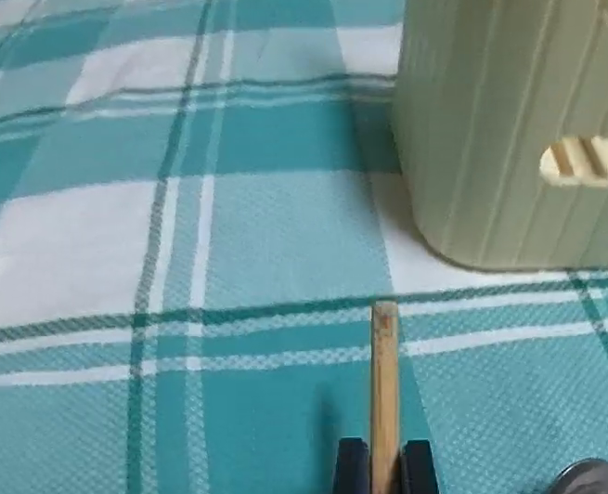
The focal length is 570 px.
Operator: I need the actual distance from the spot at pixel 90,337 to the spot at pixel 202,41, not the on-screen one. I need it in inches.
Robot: Estimated: 9.7 in.
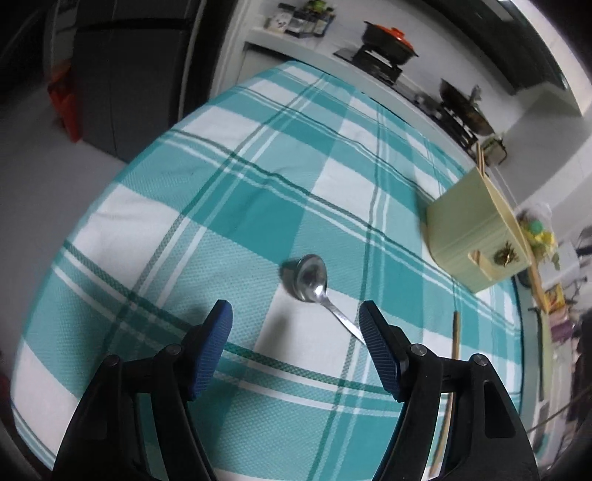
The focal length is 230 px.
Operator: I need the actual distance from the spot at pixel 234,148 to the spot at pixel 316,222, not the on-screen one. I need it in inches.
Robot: Estimated: 4.8 in.
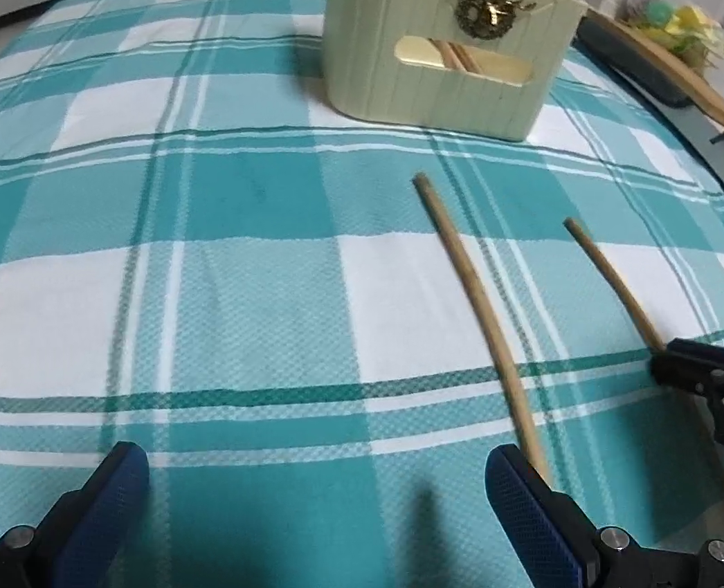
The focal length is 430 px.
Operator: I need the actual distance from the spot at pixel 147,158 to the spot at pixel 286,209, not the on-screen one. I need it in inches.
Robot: Estimated: 3.7 in.
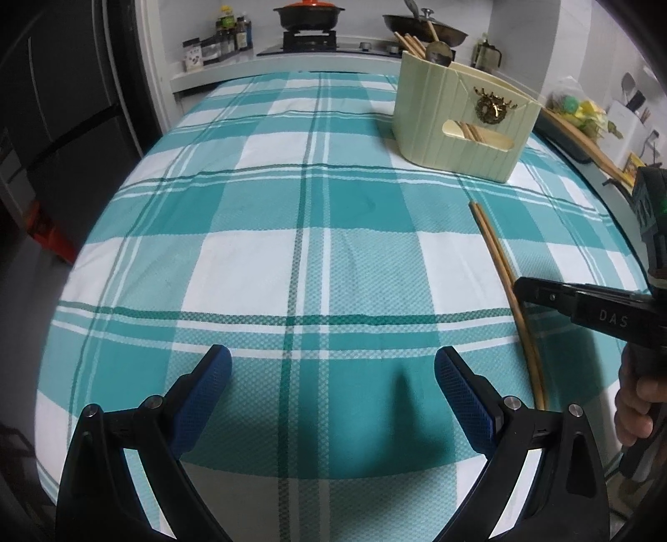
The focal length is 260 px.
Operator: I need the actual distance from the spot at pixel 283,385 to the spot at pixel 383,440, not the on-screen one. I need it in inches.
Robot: Estimated: 2.5 in.
